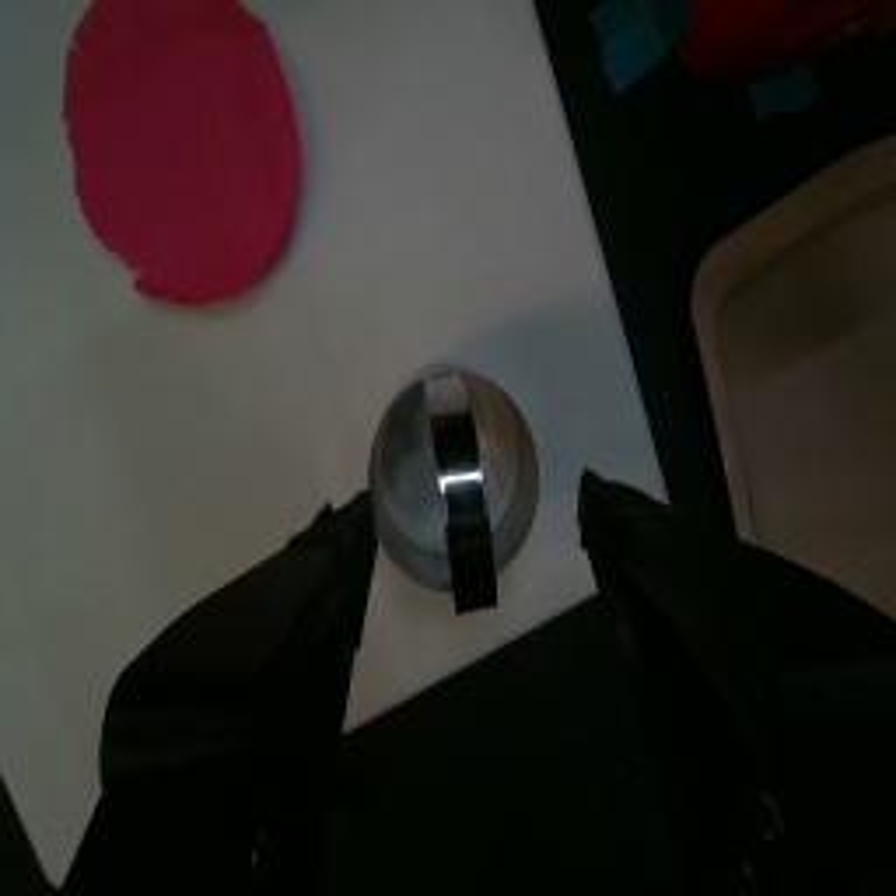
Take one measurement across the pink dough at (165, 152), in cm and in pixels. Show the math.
True size ~ 7.8 cm
Edge pixels: (75, 152), (299, 152)
Apparent size = 299 - 75 = 224 px
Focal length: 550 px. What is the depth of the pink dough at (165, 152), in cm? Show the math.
Depth = focal length * true size / apparent size = 550 * 7.8 / 224 = 19.2 cm
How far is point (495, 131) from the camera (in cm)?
20.3
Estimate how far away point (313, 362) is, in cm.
20.5
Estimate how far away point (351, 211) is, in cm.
20.1
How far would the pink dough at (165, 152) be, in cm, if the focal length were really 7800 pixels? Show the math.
Depth = focal length * true size / apparent size = 7800 * 7.8 / 224 = 271.6 cm
